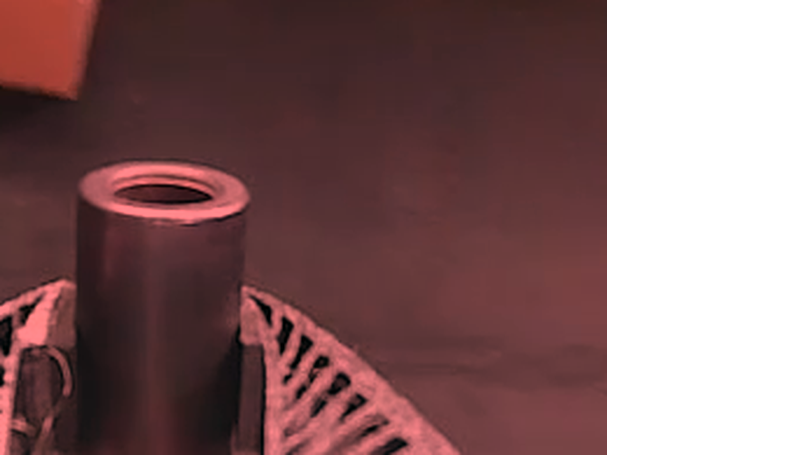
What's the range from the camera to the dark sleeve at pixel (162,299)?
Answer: roughly 112 millimeters
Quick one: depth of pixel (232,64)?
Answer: roughly 335 millimeters
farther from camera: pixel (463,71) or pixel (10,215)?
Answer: pixel (463,71)
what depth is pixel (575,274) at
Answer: roughly 314 millimeters
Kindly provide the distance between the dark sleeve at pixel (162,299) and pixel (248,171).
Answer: roughly 197 millimeters
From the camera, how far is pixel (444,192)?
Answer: roughly 322 millimeters
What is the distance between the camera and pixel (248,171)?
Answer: roughly 308 millimeters
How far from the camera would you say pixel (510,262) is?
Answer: roughly 311 millimeters
